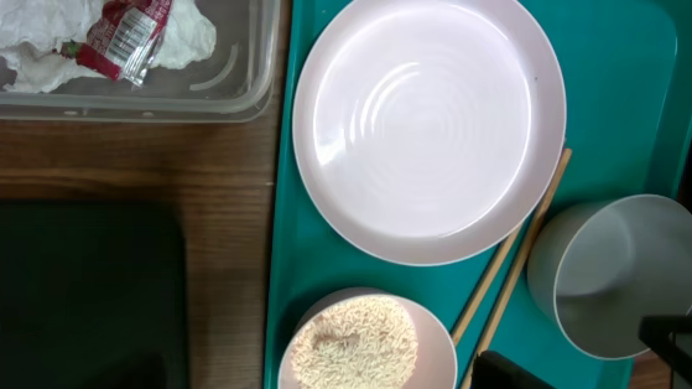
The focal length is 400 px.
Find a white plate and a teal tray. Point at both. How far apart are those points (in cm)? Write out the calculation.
White plate: pixel (431, 105), depth ≈ 27.4 cm
Teal tray: pixel (634, 45), depth ≈ 28.9 cm
Gap in the image plane ≈ 16.0 cm
Depth gap = 28.9 − 27.4 = 1.5 cm
Total distance = √(gap in the image plane² + depth gap²) = √(16.0² + 1.5²) = 16.1 cm
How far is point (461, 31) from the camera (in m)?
0.262
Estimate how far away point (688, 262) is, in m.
0.286
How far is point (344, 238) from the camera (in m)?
0.269
